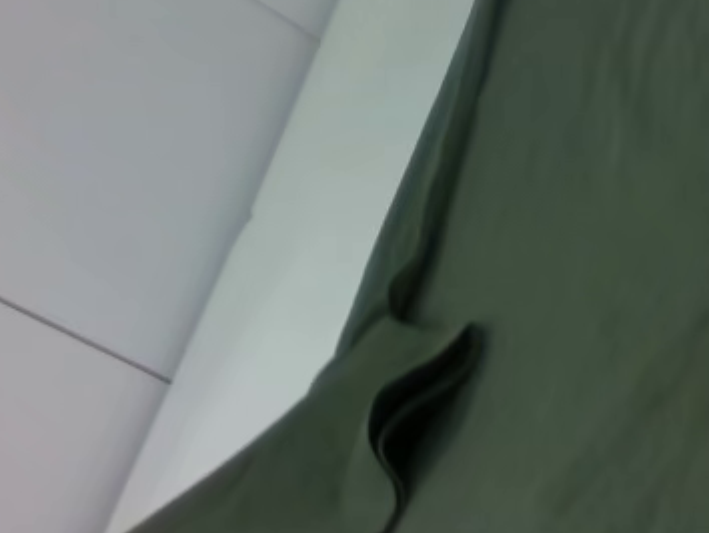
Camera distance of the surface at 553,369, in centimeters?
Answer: 45.6 cm
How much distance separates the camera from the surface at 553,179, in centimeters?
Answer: 54.3 cm
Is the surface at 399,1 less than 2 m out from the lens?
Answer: yes
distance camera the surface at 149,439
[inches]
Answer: 41.1 in
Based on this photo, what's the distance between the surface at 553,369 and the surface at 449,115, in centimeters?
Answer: 25.8 cm
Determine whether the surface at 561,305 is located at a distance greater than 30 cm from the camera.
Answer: yes
